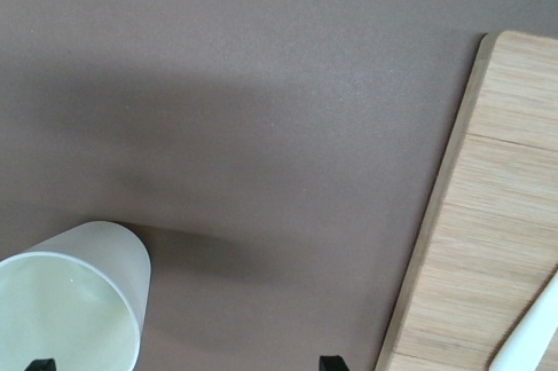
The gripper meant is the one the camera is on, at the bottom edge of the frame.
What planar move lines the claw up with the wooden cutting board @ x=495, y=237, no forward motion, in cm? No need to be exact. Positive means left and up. -16, 3
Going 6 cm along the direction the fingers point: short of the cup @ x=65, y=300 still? Yes
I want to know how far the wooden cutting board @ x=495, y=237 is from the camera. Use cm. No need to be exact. 24
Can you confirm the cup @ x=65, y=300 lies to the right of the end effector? No
